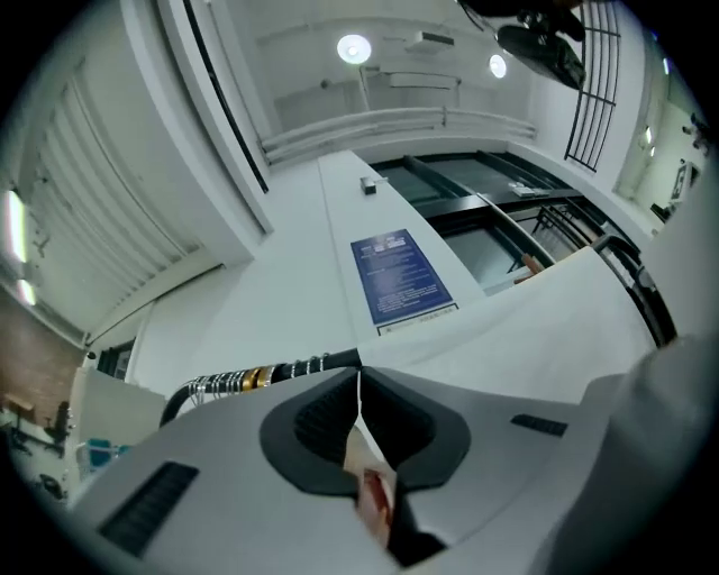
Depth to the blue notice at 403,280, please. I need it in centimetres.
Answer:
65.6
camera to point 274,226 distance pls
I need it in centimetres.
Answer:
114.5
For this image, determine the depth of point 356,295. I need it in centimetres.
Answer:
65.5
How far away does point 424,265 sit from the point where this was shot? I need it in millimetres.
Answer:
680
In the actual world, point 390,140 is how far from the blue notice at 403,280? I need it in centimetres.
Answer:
304.8
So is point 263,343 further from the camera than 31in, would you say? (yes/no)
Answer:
No.
